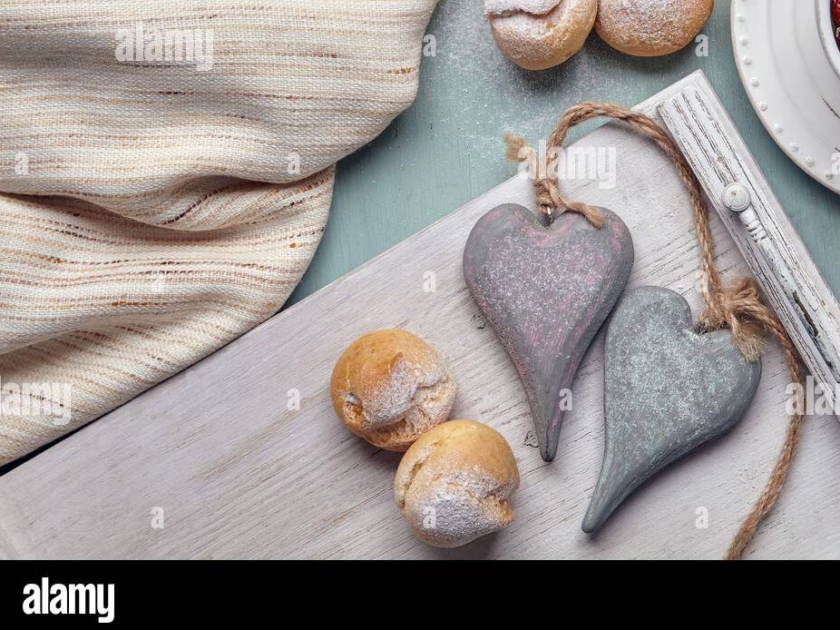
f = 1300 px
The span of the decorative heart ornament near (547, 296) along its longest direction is 10 centimetres.
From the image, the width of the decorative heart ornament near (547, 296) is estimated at 6 centimetres.
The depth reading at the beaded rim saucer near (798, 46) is 53 centimetres.
